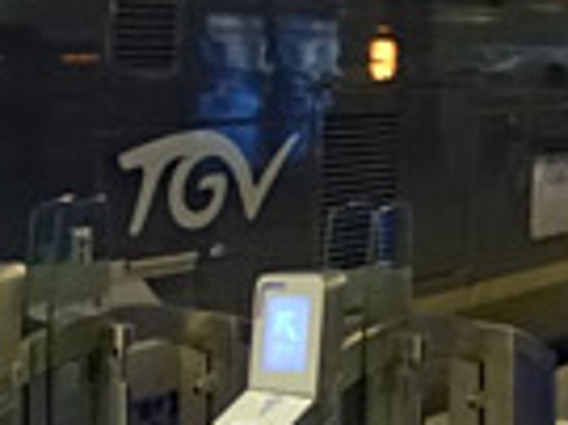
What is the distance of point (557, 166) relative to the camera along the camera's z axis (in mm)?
11668

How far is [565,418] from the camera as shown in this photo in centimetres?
988

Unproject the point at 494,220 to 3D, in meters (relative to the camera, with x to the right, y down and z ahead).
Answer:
(0.99, 0.04, 10.90)

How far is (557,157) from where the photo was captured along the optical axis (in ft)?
38.2

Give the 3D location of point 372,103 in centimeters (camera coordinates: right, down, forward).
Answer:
(37, -46, 973)

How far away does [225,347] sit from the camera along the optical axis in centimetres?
630

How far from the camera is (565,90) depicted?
11.6 metres

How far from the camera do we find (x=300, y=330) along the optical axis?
17.0ft

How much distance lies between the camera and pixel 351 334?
5.83 metres

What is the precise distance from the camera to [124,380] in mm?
6285

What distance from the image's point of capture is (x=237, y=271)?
8620 mm

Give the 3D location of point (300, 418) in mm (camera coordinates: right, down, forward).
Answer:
(38, 446, 5043)
